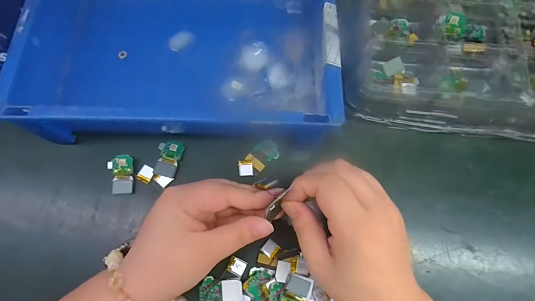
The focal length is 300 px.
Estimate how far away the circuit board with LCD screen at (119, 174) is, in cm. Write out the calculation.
Edges: (120, 154), (120, 194)
Actual span ≈ 4.0 cm
Span in the image = 194 − 154 = 40 px
Depth = focal length × actual span ÷ span in the image = 300 × 4.0 ÷ 40 = 30.0 cm
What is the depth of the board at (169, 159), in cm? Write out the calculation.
Edges: (173, 140), (165, 176)
Actual span ≈ 3.8 cm
Span in the image = √((173 − 165)² + (176 − 140)²) = 37 px
Depth = focal length × actual span ÷ span in the image = 300 × 3.8 ÷ 37 = 30.8 cm
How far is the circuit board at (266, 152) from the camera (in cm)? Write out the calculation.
Edges: (256, 144), (279, 156)
Actual span ≈ 2.7 cm
Span in the image = √((279 − 256)² + (156 − 144)²) = 26 px
Depth = focal length × actual span ÷ span in the image = 300 × 2.7 ÷ 26 = 31.2 cm
